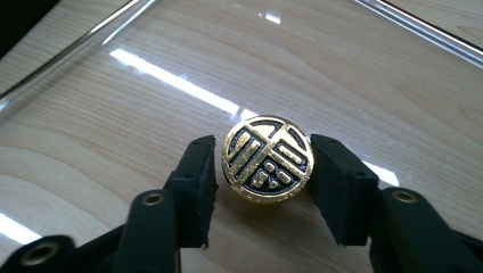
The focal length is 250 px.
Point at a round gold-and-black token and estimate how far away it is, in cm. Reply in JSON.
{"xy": [268, 157], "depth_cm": 8.7}
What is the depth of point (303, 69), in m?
0.136
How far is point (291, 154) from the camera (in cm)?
8.8
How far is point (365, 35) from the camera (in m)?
0.144
